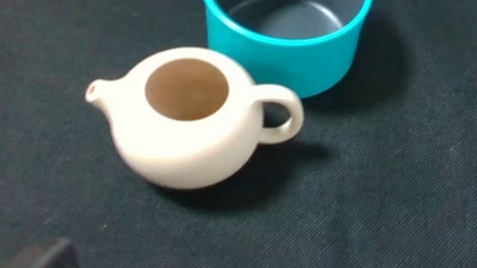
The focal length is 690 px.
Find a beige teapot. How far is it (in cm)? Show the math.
Pixel: (214, 118)
Endpoints: (120, 154), (249, 75)
Size in pixels = √((249 − 120)² + (154 − 75)²) = 151 px
Physical size ≈ 8.6 cm
Depth = focal length × physical size / size in pixels = 690 × 8.6 / 151 = 39.3 cm
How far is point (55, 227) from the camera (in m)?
0.398
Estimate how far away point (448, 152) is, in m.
0.466
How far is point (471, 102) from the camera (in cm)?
49.5
